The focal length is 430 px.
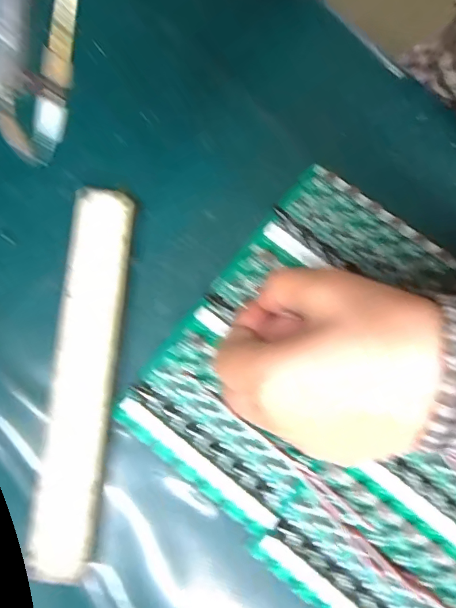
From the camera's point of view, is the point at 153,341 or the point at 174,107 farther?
the point at 174,107

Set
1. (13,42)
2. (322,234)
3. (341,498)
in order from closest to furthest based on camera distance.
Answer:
(13,42) → (341,498) → (322,234)

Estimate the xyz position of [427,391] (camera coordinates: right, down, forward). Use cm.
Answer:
(7.1, 3.1, 15.5)

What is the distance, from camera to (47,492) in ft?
0.71

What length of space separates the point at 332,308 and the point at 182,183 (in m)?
0.14

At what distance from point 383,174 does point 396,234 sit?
0.125 feet

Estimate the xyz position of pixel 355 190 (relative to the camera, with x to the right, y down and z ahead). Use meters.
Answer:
(0.077, -0.068, 0.263)

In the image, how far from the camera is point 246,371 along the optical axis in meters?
0.18

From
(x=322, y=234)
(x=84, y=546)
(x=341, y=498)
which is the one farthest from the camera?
(x=322, y=234)

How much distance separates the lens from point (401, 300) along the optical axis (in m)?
0.17

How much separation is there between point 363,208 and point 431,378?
0.14 m

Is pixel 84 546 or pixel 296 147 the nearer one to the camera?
pixel 84 546

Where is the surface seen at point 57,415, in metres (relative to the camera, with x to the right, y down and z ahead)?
(-0.089, 0.058, 0.227)

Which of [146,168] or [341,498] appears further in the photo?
[146,168]

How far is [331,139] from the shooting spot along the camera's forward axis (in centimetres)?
26.2

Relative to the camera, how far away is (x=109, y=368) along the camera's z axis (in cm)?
23.1

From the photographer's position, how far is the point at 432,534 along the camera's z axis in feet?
0.75

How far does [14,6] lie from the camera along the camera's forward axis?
0.491 ft

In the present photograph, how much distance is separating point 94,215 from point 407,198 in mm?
185

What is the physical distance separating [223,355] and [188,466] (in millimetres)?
75

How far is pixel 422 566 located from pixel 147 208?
0.817ft

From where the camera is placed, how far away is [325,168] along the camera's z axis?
0.865 feet

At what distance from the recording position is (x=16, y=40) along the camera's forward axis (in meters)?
0.15
